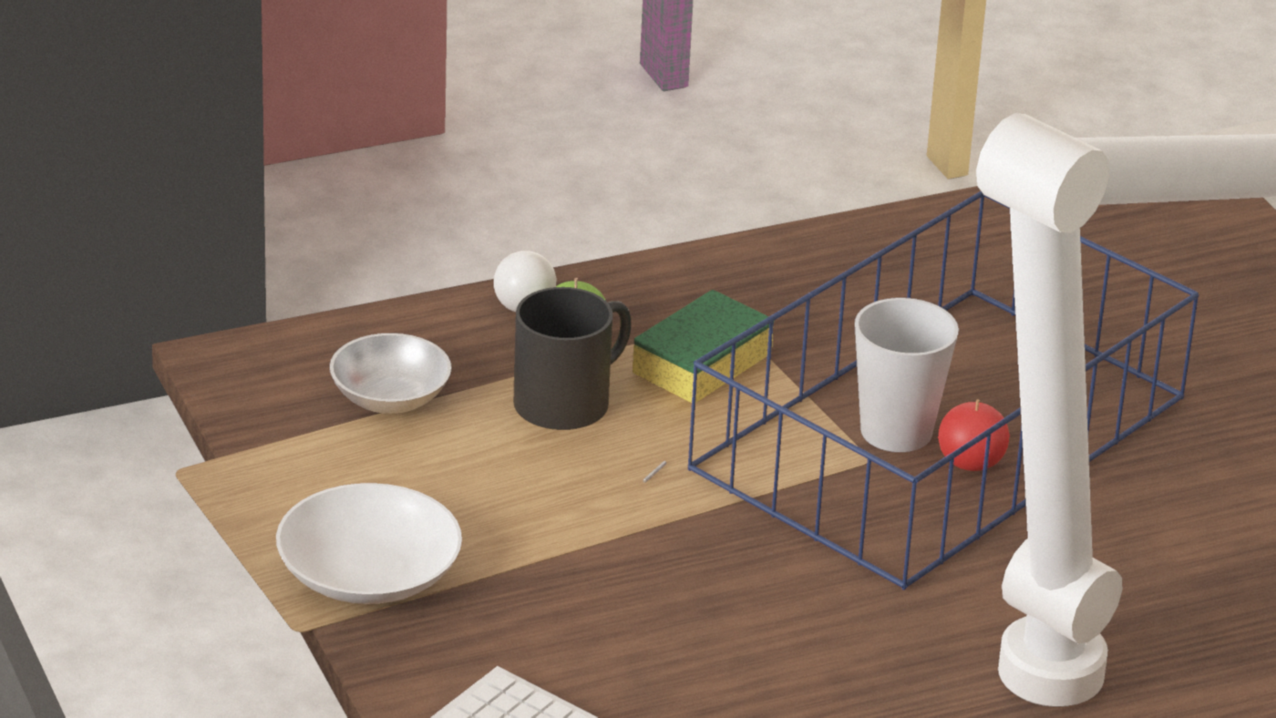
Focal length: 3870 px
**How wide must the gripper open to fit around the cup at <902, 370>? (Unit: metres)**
Probably around 0.08 meters.

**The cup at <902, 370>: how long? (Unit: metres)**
It's about 0.13 meters long.

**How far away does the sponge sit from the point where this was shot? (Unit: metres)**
About 3.42 meters.

